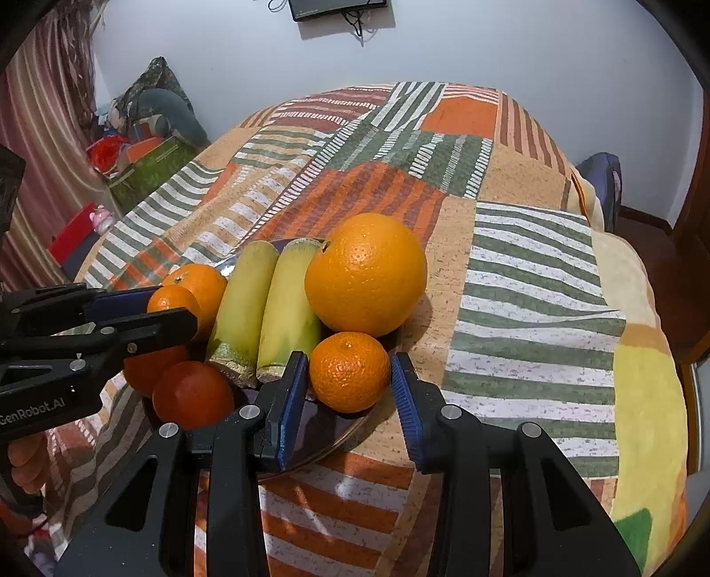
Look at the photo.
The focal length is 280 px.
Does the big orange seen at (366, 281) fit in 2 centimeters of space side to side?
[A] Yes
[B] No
B
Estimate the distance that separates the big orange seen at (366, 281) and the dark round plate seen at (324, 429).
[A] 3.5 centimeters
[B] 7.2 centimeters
B
